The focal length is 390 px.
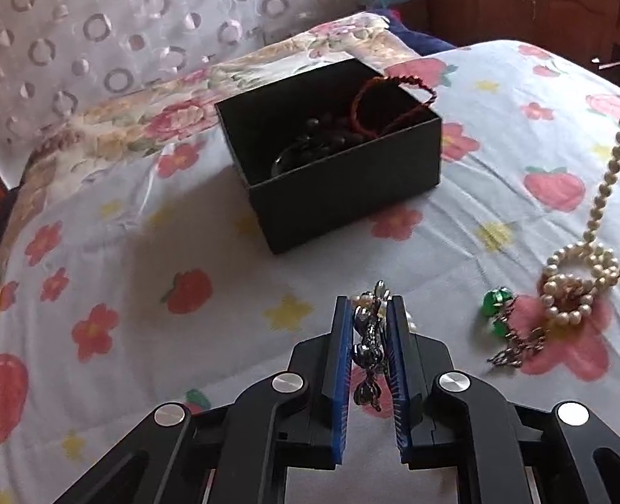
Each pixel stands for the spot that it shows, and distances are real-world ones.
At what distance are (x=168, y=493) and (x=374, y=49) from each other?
1241 millimetres

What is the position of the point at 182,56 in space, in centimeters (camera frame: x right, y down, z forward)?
(-71.9, -100.9, 178.7)

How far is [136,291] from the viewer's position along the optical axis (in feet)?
0.83

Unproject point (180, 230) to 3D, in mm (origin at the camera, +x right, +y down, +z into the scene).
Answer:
(-101, -15, 285)

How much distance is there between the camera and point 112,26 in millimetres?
1510

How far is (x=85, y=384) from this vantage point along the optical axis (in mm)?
210

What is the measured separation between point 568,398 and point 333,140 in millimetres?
218

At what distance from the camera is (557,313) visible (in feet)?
0.57

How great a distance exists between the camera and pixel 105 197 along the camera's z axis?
341 millimetres

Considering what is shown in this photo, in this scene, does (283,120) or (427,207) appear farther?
(283,120)

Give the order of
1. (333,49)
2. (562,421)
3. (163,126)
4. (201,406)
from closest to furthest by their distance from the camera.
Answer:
1. (562,421)
2. (201,406)
3. (163,126)
4. (333,49)

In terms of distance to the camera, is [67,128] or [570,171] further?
[67,128]

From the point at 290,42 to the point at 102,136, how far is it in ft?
2.36

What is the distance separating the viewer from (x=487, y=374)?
0.17 metres

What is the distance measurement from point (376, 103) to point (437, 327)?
0.606 ft

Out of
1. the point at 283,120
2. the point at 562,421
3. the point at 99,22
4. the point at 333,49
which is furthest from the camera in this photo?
the point at 99,22

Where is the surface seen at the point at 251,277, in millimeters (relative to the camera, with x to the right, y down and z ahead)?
(-37, 16, 241)

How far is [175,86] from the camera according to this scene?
1.21 meters

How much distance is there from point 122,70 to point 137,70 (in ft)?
0.29

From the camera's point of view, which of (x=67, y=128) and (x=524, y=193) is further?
(x=67, y=128)

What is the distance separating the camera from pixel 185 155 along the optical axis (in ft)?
1.16

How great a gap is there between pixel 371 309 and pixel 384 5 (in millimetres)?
1879

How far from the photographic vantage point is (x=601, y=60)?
93.2cm
